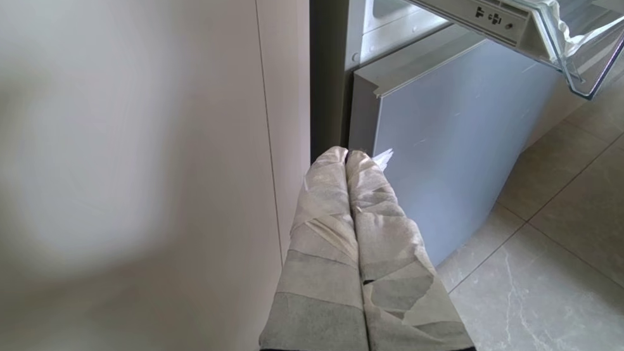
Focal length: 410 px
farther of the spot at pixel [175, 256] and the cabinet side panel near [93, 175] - The spot at pixel [175, 256].
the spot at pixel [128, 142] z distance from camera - 40cm.
